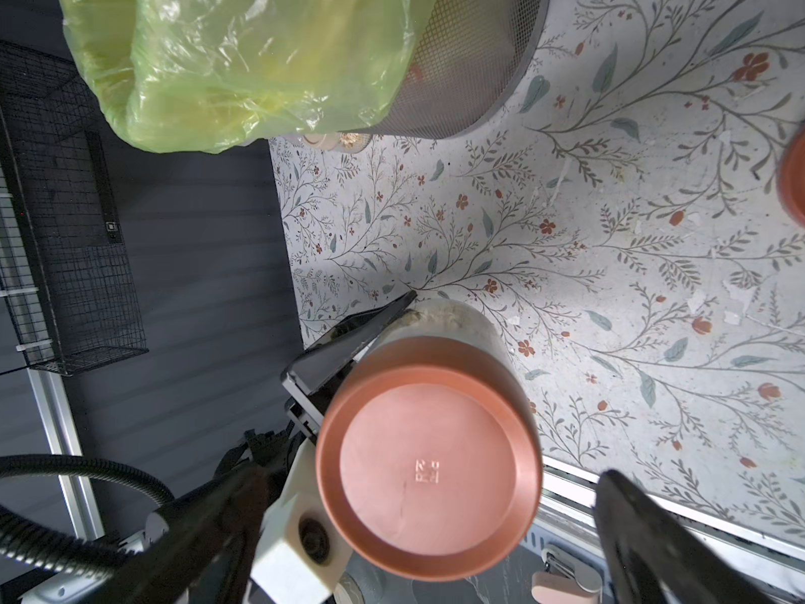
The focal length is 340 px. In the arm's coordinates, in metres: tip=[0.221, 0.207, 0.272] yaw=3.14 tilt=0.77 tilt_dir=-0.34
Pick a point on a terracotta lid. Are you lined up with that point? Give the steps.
Terracotta lid: at (428, 454)
Where the gripper would land if lowered vertically: (481, 449)
Offset right in the image: about -0.015 m
Offset up in the image: about -0.004 m
Image right, in the arm's axes = (cos(yaw), sin(yaw)) = (cos(3.14), sin(3.14)) = (-1.000, 0.002)
Image up, in the arm's axes = (-sin(yaw), cos(yaw)) = (-0.002, -1.000)
Move = offset right * image right + offset up * image up = -0.015 * (-1.000, 0.002) + (-0.004) * (-0.002, -1.000) = (0.015, 0.004) m
New position = tip + move = (0.221, 0.207) + (0.015, 0.004) = (0.236, 0.211) m
Length of the move = sqrt(0.015^2 + 0.004^2) = 0.016 m
Lined up (within 0.02 m)? 0.016 < 0.02, so yes
